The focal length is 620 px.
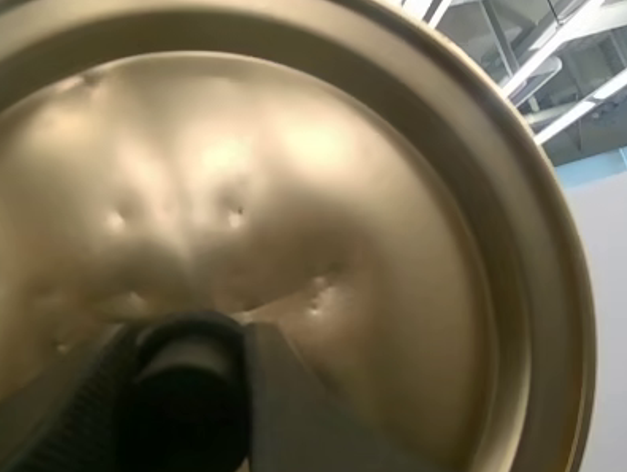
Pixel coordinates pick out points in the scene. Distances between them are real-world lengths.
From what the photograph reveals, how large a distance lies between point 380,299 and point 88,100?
0.09 m

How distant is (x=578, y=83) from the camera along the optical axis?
5429 mm

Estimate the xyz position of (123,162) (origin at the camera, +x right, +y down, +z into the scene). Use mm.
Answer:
(-45, -17, 142)

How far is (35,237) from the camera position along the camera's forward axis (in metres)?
0.14

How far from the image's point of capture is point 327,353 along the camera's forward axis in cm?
15.1

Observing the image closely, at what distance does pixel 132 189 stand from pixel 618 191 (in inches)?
25.19

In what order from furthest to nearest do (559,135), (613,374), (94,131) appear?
1. (559,135)
2. (613,374)
3. (94,131)

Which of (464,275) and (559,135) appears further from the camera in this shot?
(559,135)

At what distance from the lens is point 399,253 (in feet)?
0.50

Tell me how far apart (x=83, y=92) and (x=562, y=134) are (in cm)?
589.6

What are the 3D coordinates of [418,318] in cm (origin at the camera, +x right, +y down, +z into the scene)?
(2.5, 2.0, 15.3)

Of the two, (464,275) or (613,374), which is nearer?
(464,275)

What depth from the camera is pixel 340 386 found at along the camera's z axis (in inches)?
5.96

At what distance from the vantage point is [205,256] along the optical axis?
145 mm

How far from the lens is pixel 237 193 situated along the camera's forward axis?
147 millimetres

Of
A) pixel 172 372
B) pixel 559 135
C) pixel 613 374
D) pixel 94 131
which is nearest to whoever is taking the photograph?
pixel 172 372

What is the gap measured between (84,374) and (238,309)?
0.05 meters

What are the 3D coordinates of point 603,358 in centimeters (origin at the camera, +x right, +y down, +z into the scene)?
(28.2, 11.9, 63.0)

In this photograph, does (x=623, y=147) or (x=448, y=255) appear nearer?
(x=448, y=255)

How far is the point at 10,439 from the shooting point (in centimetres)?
7.5

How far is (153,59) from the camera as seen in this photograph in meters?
0.14

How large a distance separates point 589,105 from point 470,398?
5.71m

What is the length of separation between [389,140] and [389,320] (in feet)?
0.14
